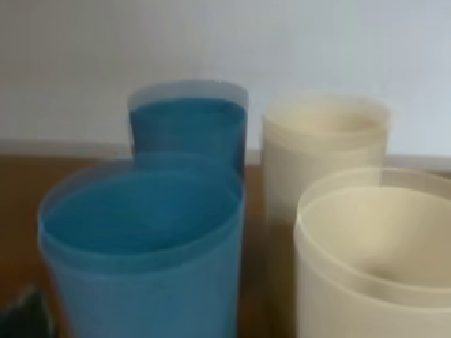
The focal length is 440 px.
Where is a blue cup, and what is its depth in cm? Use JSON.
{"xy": [142, 217], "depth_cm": 24.7}
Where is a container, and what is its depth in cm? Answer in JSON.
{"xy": [406, 240], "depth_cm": 22.8}
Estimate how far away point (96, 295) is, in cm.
16.8
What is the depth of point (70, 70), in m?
0.648
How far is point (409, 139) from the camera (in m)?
0.639
